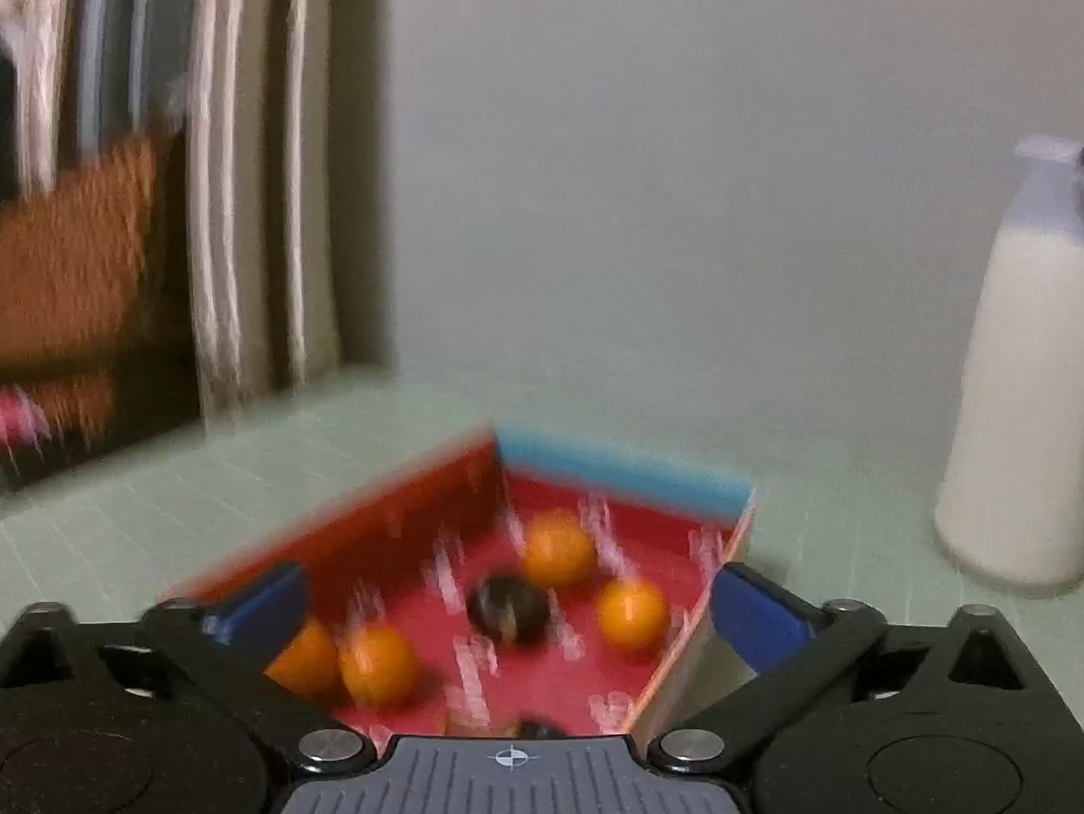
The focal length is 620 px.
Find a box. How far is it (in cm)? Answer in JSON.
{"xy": [348, 526], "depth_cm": 28.7}
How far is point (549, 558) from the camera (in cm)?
30.0
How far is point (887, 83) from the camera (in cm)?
36.9
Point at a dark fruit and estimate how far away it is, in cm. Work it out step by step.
Position in the image: (509, 612)
Endpoints: (475, 585), (546, 636)
Apparent size = √((546 − 475)² + (636 − 585)²) = 87 px
Real size ≈ 4.0 cm
Depth = focal length × real size ÷ apparent size = 620 × 4.0 ÷ 87 = 28.5 cm
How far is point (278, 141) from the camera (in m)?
0.625
